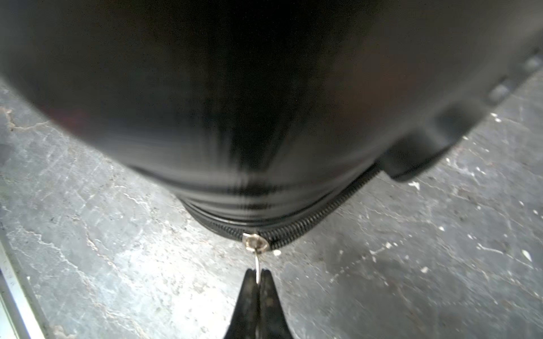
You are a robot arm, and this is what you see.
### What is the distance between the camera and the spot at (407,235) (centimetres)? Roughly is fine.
19cm.

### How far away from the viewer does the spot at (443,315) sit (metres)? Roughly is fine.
0.17m.

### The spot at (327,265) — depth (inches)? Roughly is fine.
7in.

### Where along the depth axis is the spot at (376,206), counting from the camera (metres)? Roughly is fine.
0.20m.

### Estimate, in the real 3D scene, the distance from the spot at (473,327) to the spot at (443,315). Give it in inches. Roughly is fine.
1in.

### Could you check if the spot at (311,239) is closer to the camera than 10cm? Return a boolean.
False

